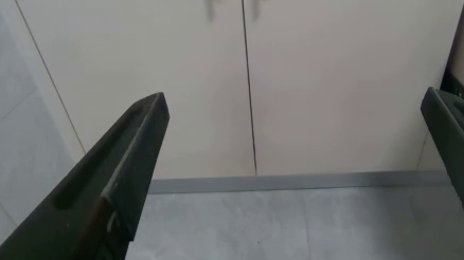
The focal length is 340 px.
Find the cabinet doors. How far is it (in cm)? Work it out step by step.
Location: (241, 39)
Endpoints: (41, 54), (244, 40)
Apparent size = √((244 − 41)² + (54 − 40)²) = 203 px
Real size ≈ 41.1 cm
Distance = focal length × real size ÷ apparent size = 340 × 41.1 ÷ 203 = 68.8 cm
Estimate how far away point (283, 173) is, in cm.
90.6
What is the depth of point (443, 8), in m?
0.647
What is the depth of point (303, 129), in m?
0.818
